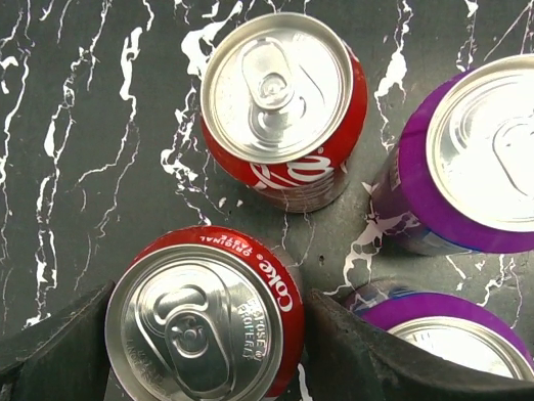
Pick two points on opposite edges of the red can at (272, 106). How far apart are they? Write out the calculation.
Physical span: about 6.0 cm
Edge pixels: (201, 88), (360, 130)
Apparent span = sqrt((360 - 201)^2 + (130 - 88)^2) = 164 px
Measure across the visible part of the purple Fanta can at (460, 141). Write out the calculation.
Physical span: about 5.8 cm
Edge pixels: (460, 74), (460, 252)
Apparent span = 252 - 74 = 178 px
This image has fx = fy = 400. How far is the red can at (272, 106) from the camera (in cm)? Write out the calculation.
Depth = focal length * physical span / apparent span = 400 * 6.0 / 164 = 14.6 cm
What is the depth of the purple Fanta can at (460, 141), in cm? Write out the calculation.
Depth = focal length * physical span / apparent span = 400 * 5.8 / 178 = 13.0 cm
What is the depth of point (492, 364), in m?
0.118
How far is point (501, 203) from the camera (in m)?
0.119
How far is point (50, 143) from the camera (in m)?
0.304
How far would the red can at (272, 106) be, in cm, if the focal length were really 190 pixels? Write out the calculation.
Depth = focal length * physical span / apparent span = 190 * 6.0 / 164 = 7.0 cm
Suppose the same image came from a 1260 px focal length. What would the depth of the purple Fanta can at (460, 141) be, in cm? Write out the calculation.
Depth = focal length * physical span / apparent span = 1260 * 5.8 / 178 = 41.1 cm
